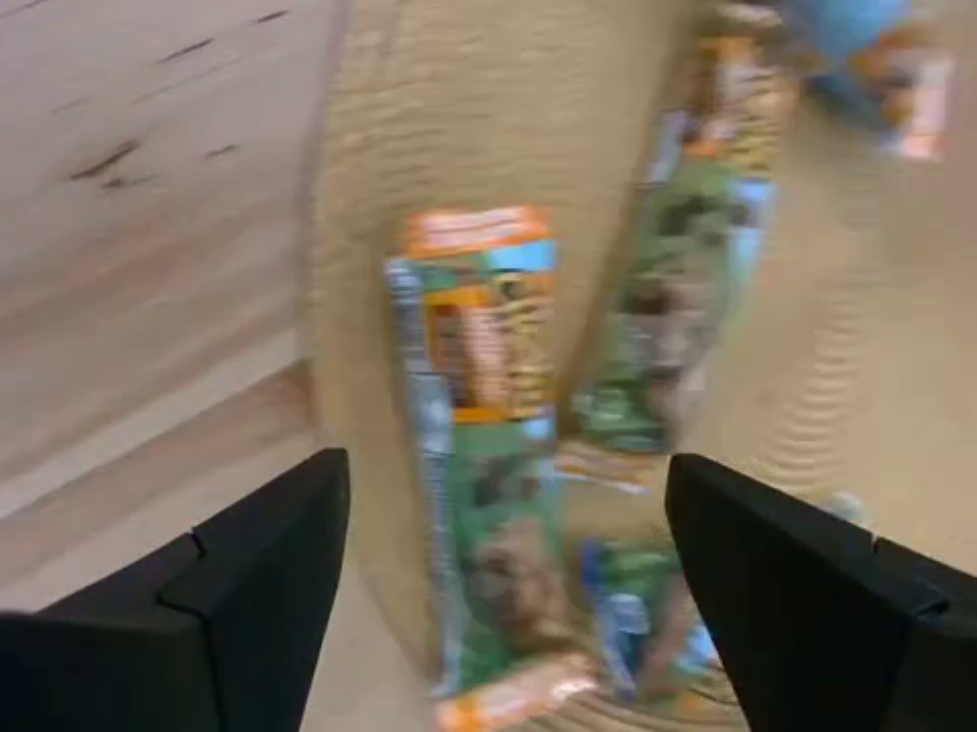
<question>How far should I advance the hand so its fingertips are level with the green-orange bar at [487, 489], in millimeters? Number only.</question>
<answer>48</answer>
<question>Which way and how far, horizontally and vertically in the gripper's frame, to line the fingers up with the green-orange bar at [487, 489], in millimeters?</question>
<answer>4 to the left / 28 down</answer>
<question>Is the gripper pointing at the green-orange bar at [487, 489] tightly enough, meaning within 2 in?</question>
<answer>Yep</answer>
